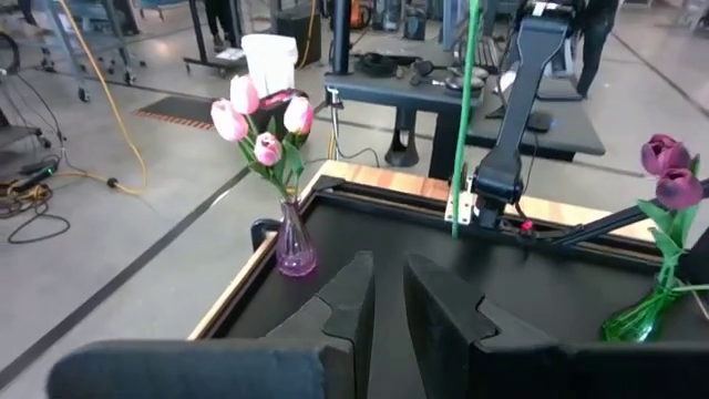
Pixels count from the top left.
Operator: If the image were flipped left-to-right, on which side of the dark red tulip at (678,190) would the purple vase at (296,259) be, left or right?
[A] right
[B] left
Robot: A
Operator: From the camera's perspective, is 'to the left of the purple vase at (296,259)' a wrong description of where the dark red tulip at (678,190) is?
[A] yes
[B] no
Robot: A
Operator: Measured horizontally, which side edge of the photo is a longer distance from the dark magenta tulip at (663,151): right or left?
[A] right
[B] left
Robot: B
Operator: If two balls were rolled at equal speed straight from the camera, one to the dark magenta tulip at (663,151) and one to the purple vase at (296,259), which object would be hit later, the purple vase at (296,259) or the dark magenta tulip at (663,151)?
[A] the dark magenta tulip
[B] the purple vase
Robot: B
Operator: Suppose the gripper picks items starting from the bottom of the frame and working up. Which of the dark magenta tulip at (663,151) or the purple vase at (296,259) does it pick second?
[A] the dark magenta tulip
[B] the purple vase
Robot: A
